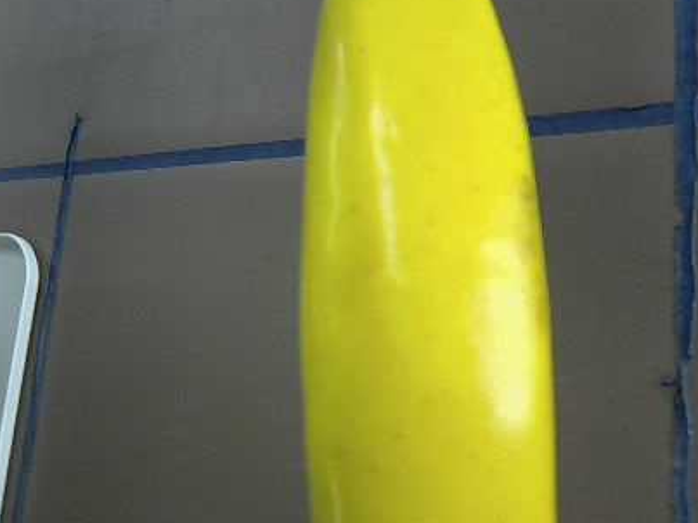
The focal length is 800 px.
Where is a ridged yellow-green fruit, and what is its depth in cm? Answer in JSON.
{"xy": [428, 366], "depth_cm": 11.0}
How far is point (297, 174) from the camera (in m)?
0.45
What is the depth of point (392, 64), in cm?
13.0
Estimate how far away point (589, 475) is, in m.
0.33
